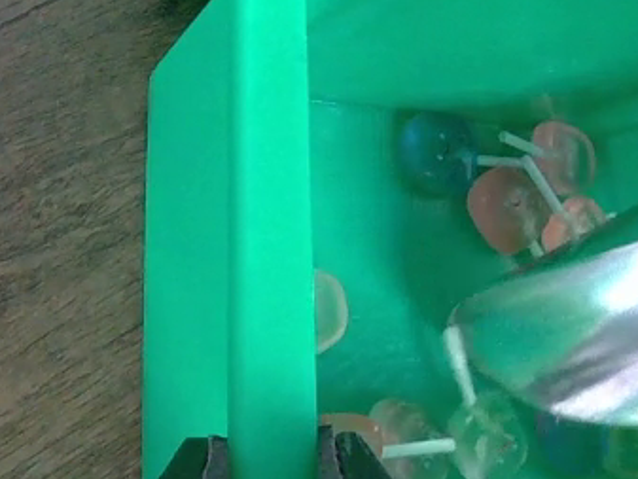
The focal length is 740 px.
Say the depth of the green bin at <262, 182>.

The distance from the camera to the green bin at <262, 182> is 9.0 cm.

Depth to the spot at <294, 417>, please.

Measured from the camera, the spot at <294, 417> is 8.8 cm away.

How far away from the viewer does the spot at <512, 161> sit?

From the look of it, the spot at <512, 161> is 20.5 cm from the camera.

How far does the camera sit from the spot at <570, 177>?

Along the camera's viewing axis, the spot at <570, 177> is 21.3 cm out.

The green bin at <262, 182> and the spot at <370, 381>: distance?

From the green bin at <262, 182> to the spot at <370, 381> it is 10.5 cm.

